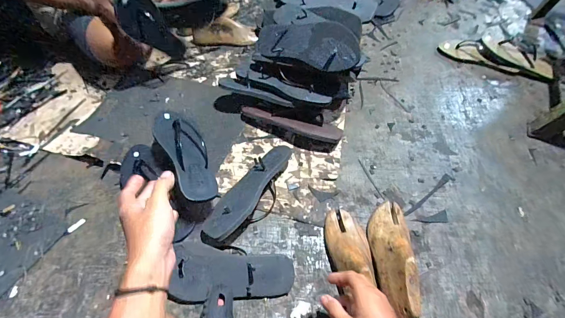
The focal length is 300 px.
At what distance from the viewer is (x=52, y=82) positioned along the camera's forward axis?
868 millimetres

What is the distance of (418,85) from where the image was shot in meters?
0.892

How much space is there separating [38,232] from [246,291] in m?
0.458

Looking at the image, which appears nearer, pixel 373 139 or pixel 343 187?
pixel 343 187

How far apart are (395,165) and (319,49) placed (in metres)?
0.336

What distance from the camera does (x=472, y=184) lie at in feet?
2.314

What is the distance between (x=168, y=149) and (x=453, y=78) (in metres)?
0.851

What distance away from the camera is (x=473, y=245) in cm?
61.9

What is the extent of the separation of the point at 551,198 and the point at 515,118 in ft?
0.853

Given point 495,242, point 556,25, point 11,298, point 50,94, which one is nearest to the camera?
point 11,298

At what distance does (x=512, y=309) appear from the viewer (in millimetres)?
550

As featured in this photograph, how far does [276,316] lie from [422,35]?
1.008 m

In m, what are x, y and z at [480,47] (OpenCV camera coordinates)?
(0.635, -0.356, 0.949)

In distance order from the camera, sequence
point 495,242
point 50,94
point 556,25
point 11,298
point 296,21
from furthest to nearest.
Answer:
1. point 556,25
2. point 50,94
3. point 296,21
4. point 495,242
5. point 11,298

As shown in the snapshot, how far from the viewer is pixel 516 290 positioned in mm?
569

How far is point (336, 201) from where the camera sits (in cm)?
66.8

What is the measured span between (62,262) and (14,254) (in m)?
0.103

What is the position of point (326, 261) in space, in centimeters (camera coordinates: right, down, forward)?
(8.8, 20.6, 59.6)

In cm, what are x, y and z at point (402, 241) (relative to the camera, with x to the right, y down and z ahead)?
(22.7, 15.6, 55.9)

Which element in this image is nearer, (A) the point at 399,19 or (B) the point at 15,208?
(B) the point at 15,208

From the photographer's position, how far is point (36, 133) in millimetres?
758

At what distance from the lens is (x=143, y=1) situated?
0.745m

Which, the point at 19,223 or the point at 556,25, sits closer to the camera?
the point at 19,223
